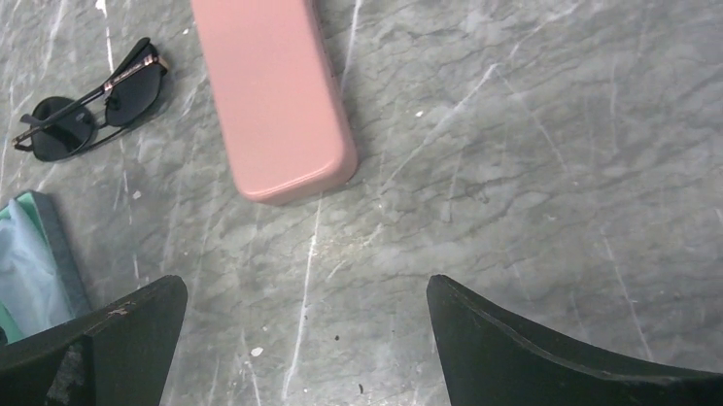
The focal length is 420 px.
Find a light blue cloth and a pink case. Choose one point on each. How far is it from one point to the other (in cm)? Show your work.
Light blue cloth: pixel (9, 259), depth: about 32.0 cm
Pink case: pixel (284, 121), depth: about 23.2 cm
Gap in the image plane: about 23.4 cm
Depth gap = 32.0 - 23.2 = 8.8 cm
Total distance = sqrt(gap in the image plane^2 + depth gap^2) = sqrt(23.4^2 + 8.8^2) = 25.0 cm
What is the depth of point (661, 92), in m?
0.20
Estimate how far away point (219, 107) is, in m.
0.25
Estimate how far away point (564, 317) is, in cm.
20.7
